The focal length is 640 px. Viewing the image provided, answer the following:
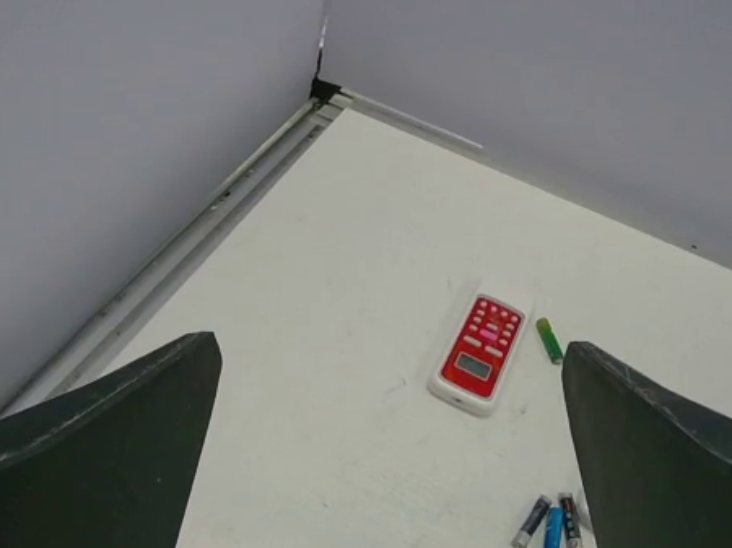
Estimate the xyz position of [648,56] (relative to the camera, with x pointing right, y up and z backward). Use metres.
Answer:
(0.267, 0.207, -0.588)

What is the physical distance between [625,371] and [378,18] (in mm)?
646

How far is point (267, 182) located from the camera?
0.64 metres

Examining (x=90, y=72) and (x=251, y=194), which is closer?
(x=90, y=72)

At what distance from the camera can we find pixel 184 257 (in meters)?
0.56

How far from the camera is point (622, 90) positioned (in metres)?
0.62

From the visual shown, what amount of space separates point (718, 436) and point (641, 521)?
0.78 inches

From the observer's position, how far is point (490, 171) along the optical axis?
0.69 metres

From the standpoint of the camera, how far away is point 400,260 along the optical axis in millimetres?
580

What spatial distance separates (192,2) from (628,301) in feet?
1.50

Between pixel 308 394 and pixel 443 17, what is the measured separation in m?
0.42

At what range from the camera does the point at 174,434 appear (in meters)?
0.13

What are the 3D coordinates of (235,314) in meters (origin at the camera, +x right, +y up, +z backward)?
(-0.102, -0.032, -0.512)

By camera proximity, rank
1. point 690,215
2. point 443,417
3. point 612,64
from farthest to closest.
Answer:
point 690,215
point 612,64
point 443,417

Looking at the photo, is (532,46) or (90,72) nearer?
(90,72)

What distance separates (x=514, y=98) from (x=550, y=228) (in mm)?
149

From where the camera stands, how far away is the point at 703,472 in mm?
75

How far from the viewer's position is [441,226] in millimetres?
620

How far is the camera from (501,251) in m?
0.61

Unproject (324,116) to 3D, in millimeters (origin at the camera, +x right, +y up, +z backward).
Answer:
(-46, 178, -727)

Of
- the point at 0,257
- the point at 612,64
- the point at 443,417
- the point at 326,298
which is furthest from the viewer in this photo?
the point at 612,64

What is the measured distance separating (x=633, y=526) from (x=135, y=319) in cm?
46.1

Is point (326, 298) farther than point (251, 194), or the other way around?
point (251, 194)
